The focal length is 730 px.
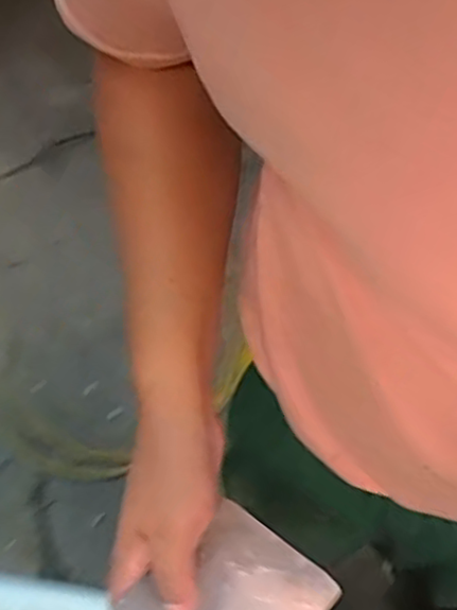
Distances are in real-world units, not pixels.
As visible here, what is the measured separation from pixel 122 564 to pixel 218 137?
269 mm

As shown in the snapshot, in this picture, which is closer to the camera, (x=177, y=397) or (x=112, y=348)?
(x=177, y=397)

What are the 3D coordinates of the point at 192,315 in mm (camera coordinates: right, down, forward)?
(-23, 7, 451)

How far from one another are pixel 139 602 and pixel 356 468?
17.0 cm

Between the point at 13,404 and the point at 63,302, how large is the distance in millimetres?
262

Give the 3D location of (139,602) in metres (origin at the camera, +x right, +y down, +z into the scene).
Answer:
(-0.052, 0.174, 0.410)

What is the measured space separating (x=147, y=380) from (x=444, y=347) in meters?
0.174

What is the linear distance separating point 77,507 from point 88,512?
0.026 m

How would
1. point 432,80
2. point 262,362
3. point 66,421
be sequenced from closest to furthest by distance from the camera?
point 432,80 → point 262,362 → point 66,421

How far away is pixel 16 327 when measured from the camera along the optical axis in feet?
5.097

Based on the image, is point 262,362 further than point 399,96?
Yes

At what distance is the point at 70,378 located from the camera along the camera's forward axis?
152.1 centimetres

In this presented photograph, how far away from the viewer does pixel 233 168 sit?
483mm

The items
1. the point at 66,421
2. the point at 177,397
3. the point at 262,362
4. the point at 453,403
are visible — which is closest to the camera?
the point at 453,403

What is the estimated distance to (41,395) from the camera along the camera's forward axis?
4.885 feet

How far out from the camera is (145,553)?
41.3cm

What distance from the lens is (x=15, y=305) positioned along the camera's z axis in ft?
5.176

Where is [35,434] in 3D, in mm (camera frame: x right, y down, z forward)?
(-391, 262, 1433)

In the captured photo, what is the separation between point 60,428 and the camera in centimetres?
145.1

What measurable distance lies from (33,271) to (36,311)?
3.76 inches

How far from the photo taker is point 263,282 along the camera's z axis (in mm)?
438

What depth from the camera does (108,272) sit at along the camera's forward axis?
5.447ft

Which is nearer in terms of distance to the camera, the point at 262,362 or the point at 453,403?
the point at 453,403
